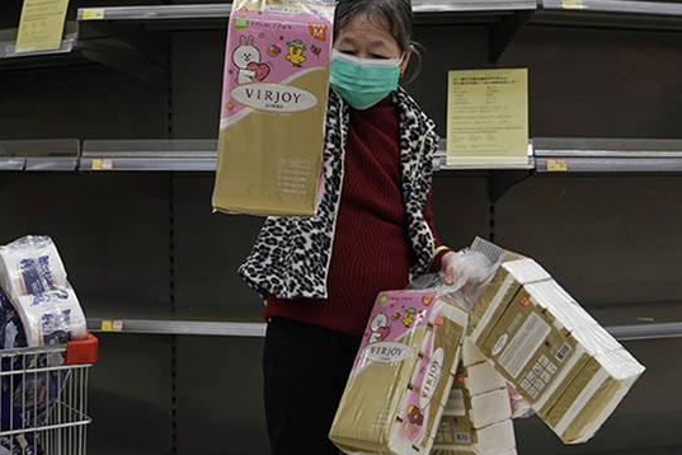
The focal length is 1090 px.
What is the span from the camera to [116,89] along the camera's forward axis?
3.86m

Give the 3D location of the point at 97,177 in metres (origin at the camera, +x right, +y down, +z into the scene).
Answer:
(-0.86, -0.18, 3.92)

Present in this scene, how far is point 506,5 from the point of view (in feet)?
9.98

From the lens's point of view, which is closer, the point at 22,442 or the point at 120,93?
the point at 22,442

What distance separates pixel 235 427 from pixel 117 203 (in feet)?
2.91

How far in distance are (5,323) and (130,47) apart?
157 cm

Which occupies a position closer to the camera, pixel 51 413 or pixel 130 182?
pixel 51 413

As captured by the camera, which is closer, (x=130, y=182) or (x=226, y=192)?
(x=226, y=192)

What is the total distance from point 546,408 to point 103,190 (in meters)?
2.46

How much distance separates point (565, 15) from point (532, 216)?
712mm

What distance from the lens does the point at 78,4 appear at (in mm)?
3946

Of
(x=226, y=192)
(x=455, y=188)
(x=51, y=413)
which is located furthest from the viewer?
(x=455, y=188)

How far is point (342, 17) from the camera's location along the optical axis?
2124 mm

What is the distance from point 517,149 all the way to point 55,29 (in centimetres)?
137

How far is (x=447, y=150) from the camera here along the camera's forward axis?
314 centimetres

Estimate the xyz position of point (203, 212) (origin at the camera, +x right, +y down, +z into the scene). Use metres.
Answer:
(-0.46, -0.05, 3.73)

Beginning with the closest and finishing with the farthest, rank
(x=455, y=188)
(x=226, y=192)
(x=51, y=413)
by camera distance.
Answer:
(x=226, y=192) < (x=51, y=413) < (x=455, y=188)

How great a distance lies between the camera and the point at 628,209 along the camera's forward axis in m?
3.74

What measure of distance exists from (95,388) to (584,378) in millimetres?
2612

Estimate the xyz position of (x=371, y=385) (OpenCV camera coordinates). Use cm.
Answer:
(6, 29, 199)

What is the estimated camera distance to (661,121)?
373cm

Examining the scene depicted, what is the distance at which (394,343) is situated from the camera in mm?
2000

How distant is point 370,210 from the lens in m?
2.18
